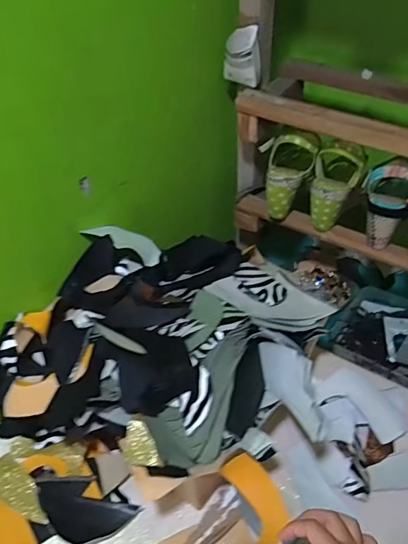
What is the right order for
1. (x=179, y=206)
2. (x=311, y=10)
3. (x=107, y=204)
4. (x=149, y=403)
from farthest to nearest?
(x=311, y=10) → (x=179, y=206) → (x=107, y=204) → (x=149, y=403)

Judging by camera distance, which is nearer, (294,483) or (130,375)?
(130,375)

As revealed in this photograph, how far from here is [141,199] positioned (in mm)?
785

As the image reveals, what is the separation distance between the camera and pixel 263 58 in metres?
0.824

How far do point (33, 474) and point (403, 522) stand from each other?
49.3 centimetres

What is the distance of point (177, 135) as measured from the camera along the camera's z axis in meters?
0.818

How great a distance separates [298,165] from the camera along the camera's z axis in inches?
34.60

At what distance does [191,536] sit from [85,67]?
0.598m

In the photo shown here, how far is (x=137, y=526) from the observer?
591 millimetres

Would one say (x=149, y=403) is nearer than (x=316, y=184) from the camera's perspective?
Yes

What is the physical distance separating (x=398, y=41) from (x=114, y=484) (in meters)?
0.910

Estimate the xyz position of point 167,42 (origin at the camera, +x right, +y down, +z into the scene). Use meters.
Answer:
(-0.051, -0.328, 0.715)

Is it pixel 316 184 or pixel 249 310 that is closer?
pixel 249 310

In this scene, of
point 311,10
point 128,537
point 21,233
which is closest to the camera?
point 128,537

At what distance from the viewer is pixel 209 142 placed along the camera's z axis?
885 millimetres

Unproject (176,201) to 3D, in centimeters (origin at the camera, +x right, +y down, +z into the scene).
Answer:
(-4.9, -12.5, 86.9)

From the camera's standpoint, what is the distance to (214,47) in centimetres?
79.4

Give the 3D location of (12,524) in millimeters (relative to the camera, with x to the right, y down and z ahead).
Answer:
(-246, 325, 588)

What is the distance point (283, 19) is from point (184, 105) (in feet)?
1.239

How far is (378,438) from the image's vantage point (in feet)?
2.121

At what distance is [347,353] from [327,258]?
11.93 inches

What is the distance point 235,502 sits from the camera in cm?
59.5

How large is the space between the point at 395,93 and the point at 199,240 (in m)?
0.457
